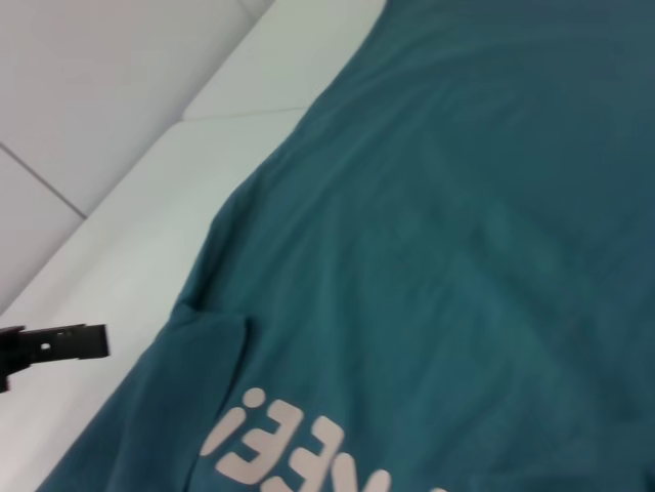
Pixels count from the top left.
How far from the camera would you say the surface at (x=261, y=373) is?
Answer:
Around 16 inches.
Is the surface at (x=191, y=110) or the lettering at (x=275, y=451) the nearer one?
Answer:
The lettering at (x=275, y=451).
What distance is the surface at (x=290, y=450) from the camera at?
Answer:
Around 14 inches.
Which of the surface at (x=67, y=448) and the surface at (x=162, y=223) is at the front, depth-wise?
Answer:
The surface at (x=67, y=448).
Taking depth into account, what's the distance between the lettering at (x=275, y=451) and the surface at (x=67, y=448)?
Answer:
Around 9 inches.
